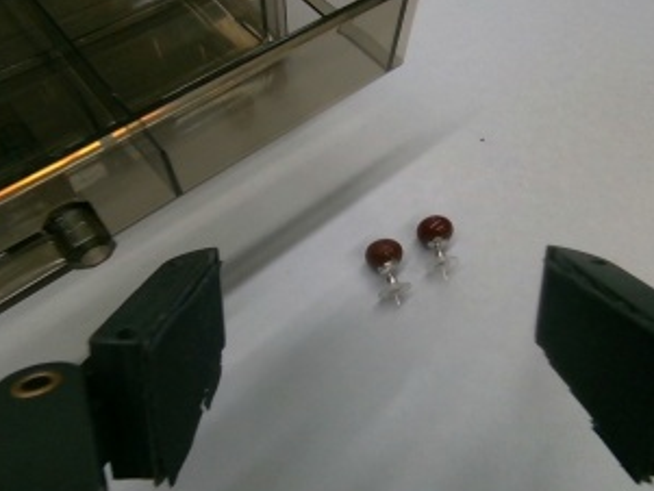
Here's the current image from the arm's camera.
From where this photo was taken, how far away is the translucent drawer box at x=90, y=109? Round it.
15 centimetres

Kindly provide the distance between the spot at pixel x=200, y=387 and the translucent drawer box at x=90, y=109. Round it.
12 centimetres

I'd like the distance from the camera to the spot at pixel x=376, y=31. Round it.
12 centimetres

Find the distance between the spot at pixel x=222, y=400 and the camera. Round it.
13 centimetres

which is nearer, the pull handle at x=7, y=274 or the spot at pixel x=403, y=470
the pull handle at x=7, y=274

For this image, is the spot at pixel x=200, y=387 less than 10 centimetres away from the camera? True or false?
true

Depth reading at the spot at pixel x=615, y=209? Round it.
16 centimetres

